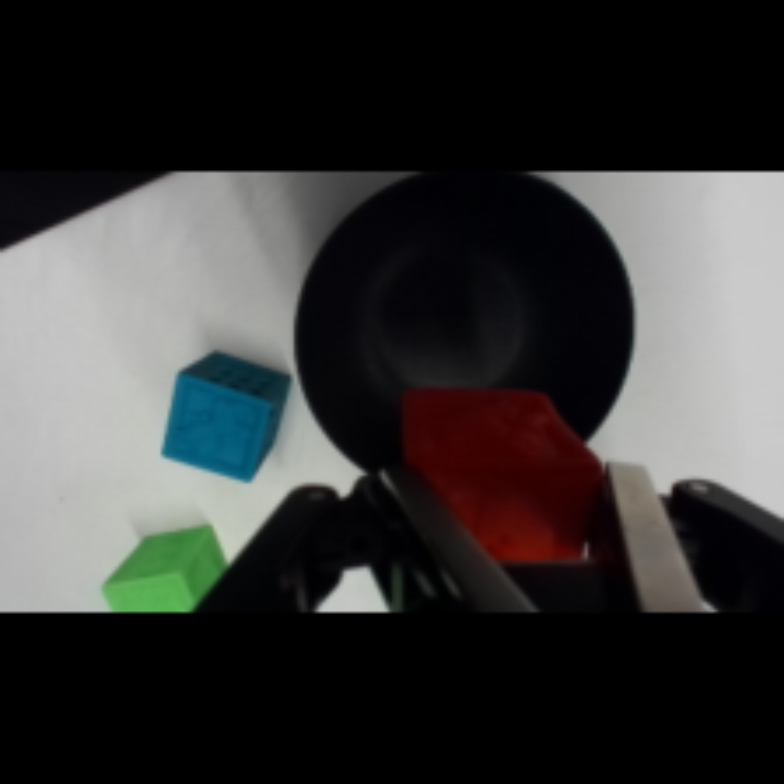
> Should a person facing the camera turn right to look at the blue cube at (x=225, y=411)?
Yes
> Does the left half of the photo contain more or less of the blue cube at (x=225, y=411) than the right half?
More
